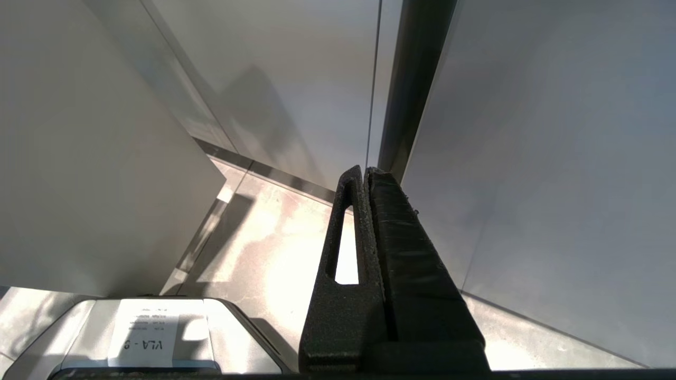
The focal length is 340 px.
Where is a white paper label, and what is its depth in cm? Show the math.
Position in the image: (146, 320)
Edges: (113, 332), (176, 334)
Size in pixels = sqrt((176 - 113)^2 + (334 - 332)^2) = 63 px
Real size: about 10.2 cm
Depth = focal length * real size / size in pixels = 340 * 10.2 / 63 = 55.0 cm
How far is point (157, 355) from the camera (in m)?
0.517
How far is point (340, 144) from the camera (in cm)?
54.6
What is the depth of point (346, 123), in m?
0.483
